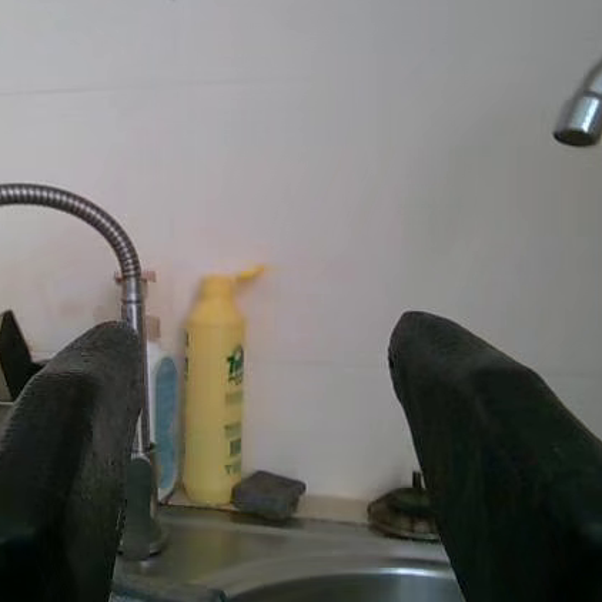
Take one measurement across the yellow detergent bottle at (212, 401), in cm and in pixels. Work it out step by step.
Actual size ≈ 19.4 cm
Endpoints: (201, 505), (226, 274)
Size in the image = sqrt((226 - 201)^2 + (505 - 274)^2) = 232 px
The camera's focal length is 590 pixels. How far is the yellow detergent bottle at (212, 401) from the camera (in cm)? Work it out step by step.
Distance from the camera = focal length * actual size / size in the image = 590 * 19.4 / 232 = 49.3 cm
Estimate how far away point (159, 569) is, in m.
0.387
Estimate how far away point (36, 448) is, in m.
0.062
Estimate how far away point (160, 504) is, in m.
0.478
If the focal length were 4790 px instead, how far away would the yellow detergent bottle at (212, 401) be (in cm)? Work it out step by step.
Distance from the camera = focal length * actual size / size in the image = 4790 * 19.4 / 232 = 400.5 cm
